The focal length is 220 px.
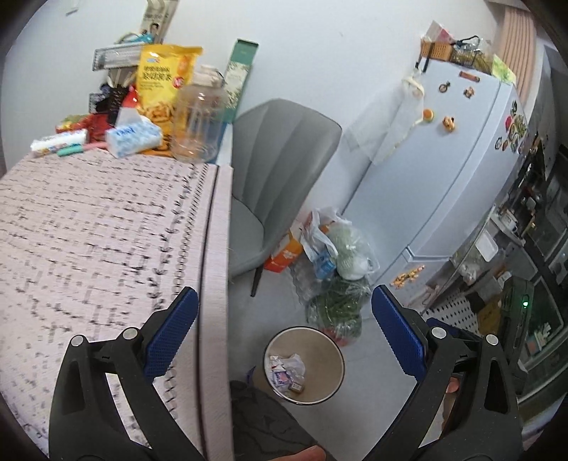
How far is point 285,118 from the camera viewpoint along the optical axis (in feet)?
2.48

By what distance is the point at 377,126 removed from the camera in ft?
3.00

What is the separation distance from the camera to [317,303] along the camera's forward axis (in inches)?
40.94

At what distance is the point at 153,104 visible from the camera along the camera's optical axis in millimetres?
481

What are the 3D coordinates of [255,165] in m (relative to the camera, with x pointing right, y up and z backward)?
(-0.112, 0.245, -0.840)

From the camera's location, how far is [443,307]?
1485mm

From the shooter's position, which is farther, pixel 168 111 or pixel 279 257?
pixel 279 257

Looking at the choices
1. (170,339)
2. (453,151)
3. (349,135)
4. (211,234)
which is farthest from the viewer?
(349,135)

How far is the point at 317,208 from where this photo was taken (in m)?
1.26

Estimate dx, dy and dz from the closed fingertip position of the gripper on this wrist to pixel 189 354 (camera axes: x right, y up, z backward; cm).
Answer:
(-9.8, -9.8, -5.3)

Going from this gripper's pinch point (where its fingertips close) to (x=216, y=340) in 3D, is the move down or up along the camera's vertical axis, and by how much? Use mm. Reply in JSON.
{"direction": "down", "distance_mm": 90}

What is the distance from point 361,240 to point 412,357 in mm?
954

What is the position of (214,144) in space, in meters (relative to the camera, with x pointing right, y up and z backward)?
(-0.167, 0.201, -0.481)

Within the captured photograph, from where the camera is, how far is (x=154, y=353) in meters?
0.06

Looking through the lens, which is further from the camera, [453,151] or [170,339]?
[453,151]

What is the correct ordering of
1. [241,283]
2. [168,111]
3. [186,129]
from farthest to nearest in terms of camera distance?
1. [241,283]
2. [168,111]
3. [186,129]

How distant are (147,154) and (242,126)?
0.46 meters

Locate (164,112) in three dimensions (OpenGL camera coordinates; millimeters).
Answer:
(-355, 341, -515)

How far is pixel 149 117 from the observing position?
496mm

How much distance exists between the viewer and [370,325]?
118.1cm

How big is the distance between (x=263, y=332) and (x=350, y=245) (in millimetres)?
583

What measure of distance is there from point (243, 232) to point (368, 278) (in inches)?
23.40

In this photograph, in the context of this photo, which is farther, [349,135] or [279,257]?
[279,257]

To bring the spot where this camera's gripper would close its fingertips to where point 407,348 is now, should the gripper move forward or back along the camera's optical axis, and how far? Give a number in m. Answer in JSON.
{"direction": "back", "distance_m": 0.062}

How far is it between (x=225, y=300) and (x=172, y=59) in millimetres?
652

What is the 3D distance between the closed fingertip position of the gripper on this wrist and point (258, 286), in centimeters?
106.6

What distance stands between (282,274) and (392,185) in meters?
0.78
